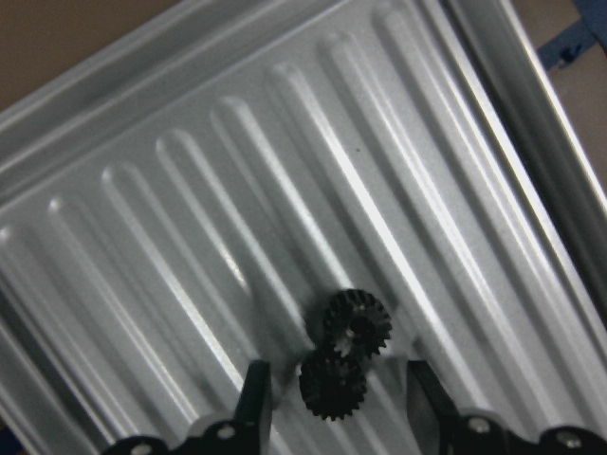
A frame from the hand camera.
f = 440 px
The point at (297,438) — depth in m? It's about 0.159 m away.
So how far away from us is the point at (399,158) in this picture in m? The camera is 0.149 m from the point at (399,158).
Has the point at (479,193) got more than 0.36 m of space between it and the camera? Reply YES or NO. NO
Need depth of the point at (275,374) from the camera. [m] 0.156 m from the camera.
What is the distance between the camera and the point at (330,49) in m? Approximately 0.143 m.
